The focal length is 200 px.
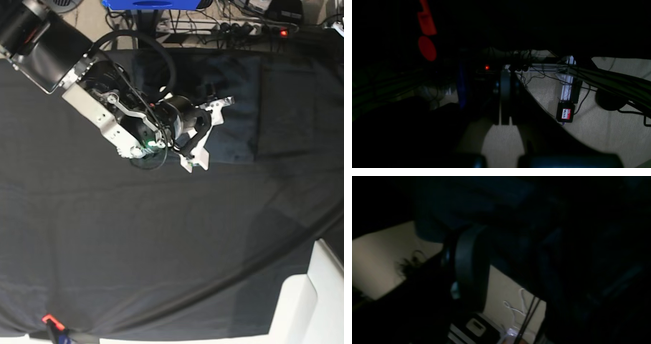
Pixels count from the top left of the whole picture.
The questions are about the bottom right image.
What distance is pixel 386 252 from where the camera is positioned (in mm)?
2245

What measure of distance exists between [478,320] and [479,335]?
0.136 m

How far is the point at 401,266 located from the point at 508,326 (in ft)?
4.187

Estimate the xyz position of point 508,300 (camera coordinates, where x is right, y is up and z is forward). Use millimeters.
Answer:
(54, -303, 1534)

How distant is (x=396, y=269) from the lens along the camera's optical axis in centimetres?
232.9

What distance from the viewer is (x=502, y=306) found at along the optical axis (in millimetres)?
1631

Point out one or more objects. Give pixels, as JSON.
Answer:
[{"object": "T-shirt", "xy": [475, 191]}]

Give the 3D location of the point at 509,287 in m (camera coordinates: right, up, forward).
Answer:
(0.059, -0.193, 1.438)

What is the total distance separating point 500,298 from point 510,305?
0.091 m

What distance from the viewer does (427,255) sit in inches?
72.34

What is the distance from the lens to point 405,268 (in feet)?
7.257

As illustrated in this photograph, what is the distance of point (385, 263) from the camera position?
7.860ft

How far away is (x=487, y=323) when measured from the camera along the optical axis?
1907 millimetres

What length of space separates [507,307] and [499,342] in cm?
45.9

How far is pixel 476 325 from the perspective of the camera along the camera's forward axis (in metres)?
1.885
